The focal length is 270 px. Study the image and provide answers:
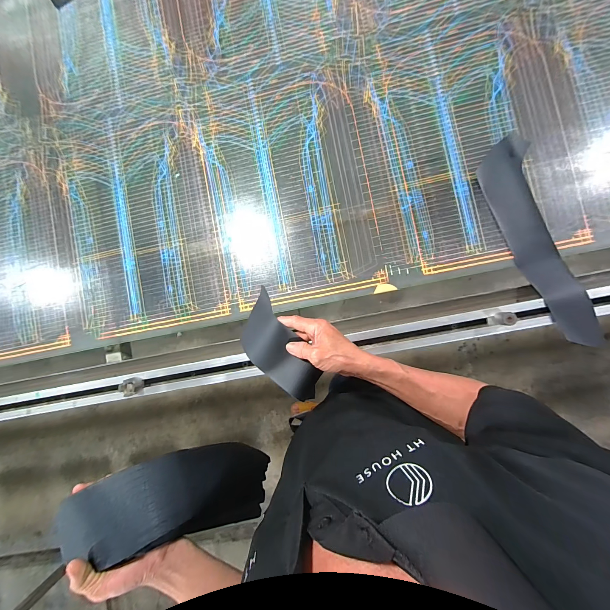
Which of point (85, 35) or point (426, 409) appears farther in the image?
point (85, 35)

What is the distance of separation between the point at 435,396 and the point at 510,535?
20.8 cm

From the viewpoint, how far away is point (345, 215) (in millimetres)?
563

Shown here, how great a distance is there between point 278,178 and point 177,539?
63.5 centimetres

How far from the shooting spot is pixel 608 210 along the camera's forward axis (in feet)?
1.668

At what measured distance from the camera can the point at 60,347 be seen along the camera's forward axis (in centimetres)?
61.5

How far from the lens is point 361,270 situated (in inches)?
21.89

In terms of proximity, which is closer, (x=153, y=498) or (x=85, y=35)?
(x=153, y=498)

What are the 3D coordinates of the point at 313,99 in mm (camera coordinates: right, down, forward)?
(19, -439, 573)

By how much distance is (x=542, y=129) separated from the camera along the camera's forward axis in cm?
52.6

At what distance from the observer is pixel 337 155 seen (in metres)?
0.568

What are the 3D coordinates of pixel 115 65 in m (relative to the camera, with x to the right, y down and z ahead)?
(-0.428, -0.541, 0.606)

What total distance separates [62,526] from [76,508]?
31 mm

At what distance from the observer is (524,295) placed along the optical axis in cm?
53.0

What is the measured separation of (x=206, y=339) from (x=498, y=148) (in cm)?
127.0

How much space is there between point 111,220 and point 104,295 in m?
0.171

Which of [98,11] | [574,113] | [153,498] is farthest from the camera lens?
[98,11]

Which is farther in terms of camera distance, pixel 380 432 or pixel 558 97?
pixel 558 97

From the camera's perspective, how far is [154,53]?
60.1 cm

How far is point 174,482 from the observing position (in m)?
0.381

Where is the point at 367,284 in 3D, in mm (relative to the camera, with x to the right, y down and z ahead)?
(129, -42, 554)

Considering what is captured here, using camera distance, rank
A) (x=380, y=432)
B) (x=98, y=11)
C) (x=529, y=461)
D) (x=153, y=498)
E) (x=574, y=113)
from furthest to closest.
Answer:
(x=98, y=11) > (x=574, y=113) > (x=153, y=498) > (x=380, y=432) > (x=529, y=461)

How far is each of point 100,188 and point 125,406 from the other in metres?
1.138
